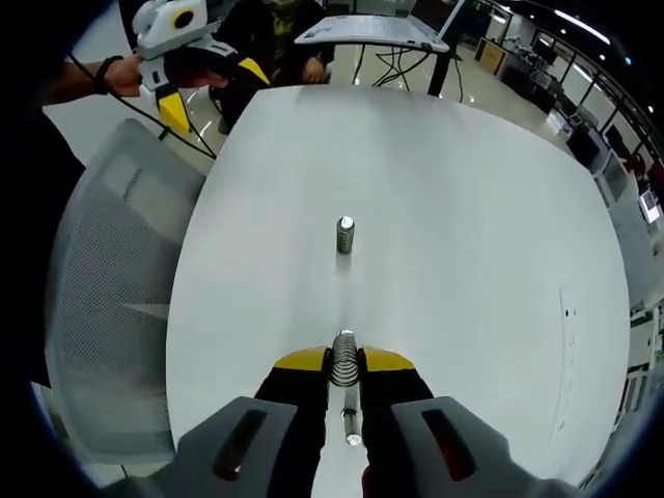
**Is distance camera to the spring seen at (x=344, y=354) smaller than 6 inches? Answer yes or no.**
yes

**Given the surface at (x=242, y=280) and the surface at (x=250, y=393), return the one closer to the camera.**
the surface at (x=250, y=393)

**Estimate the distance from the camera to the surface at (x=267, y=354). Spell it out.**
eight inches

**how far away is the surface at (x=280, y=285) from the camera in this shot
Spell it out.**
nine inches

**What distance is there between the surface at (x=250, y=393) and the spring seen at (x=344, y=354)? Spell it out.**
six inches

**From the camera's point of view, is the surface at (x=409, y=213) more than 18 inches away? Answer yes or no.**
no

**Using depth, how far is the surface at (x=280, y=285) from the surface at (x=313, y=75)? Spell it out.**
thirty-six inches

**Which is the more distant of the surface at (x=284, y=125) and the surface at (x=313, y=75)?**
the surface at (x=313, y=75)

